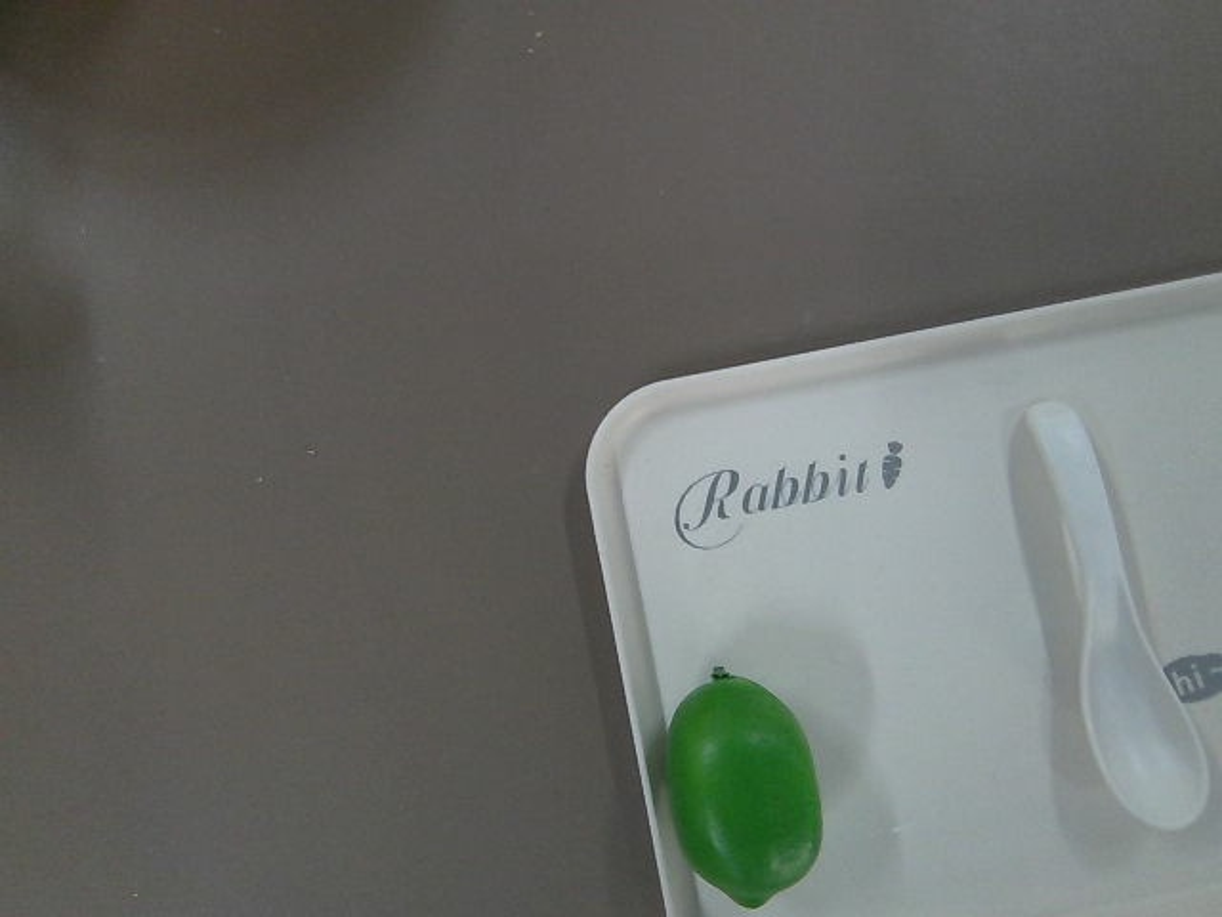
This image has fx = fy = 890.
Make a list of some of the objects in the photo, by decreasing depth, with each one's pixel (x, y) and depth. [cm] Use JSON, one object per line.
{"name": "white tray", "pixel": [858, 533], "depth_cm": 32.5}
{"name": "white spoon", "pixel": [1144, 744], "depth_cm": 30.4}
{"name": "green lime", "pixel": [745, 801], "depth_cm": 27.7}

